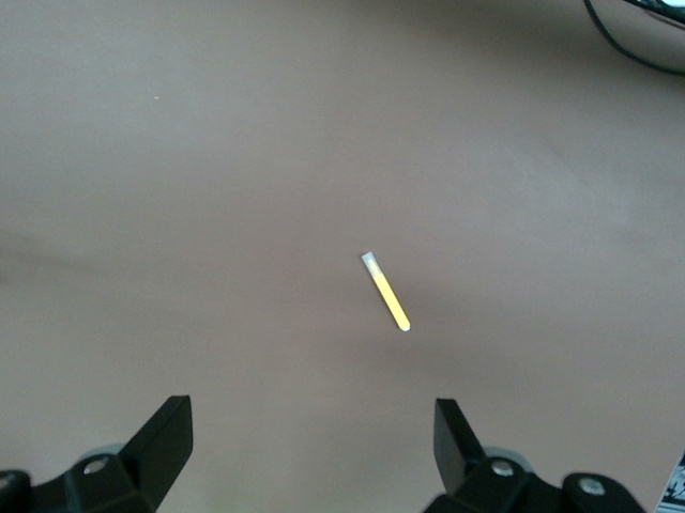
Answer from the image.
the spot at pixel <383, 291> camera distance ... 60.6 cm
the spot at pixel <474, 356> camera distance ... 65.2 cm
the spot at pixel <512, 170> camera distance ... 59.9 cm
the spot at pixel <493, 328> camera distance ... 64.5 cm
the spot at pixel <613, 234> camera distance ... 63.6 cm
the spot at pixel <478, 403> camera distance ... 67.0 cm
